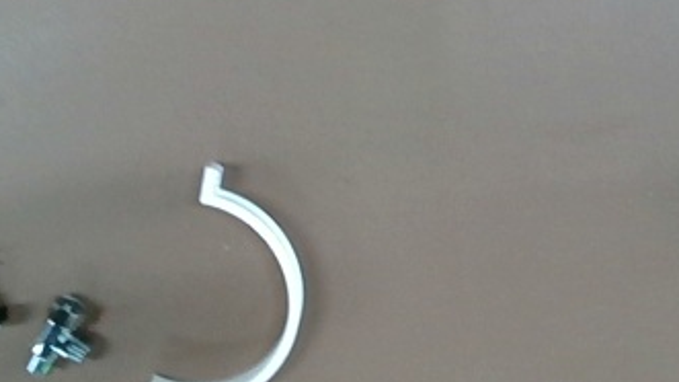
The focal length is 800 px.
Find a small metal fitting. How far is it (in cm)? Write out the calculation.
Pixel: (58, 341)
Edges: (43, 329), (90, 351)
Size in the image = √((90 - 43)² + (351 - 329)²) = 52 px
Real size ≈ 3.7 cm
Depth = focal length · real size / size in the image = 800 · 3.7 / 52 = 56.9 cm
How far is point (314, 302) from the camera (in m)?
0.580
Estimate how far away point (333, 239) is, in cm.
57.5
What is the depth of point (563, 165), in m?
0.566
